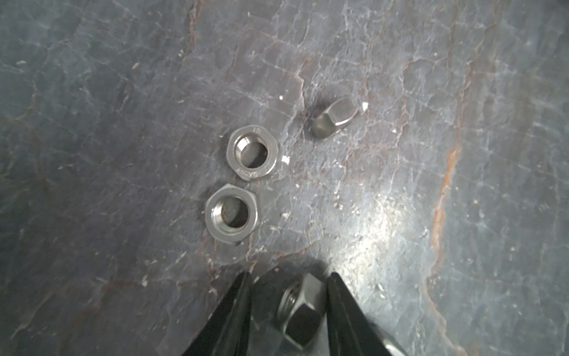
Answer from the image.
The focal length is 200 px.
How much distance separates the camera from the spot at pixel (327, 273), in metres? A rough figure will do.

0.10 m

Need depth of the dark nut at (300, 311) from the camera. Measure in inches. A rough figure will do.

3 in

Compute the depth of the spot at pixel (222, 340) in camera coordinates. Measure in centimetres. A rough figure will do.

6 cm

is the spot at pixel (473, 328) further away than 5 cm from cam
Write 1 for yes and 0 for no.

1

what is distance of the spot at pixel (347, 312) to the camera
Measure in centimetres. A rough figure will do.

7 cm

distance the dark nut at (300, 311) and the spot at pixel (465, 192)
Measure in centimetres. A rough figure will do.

11 cm

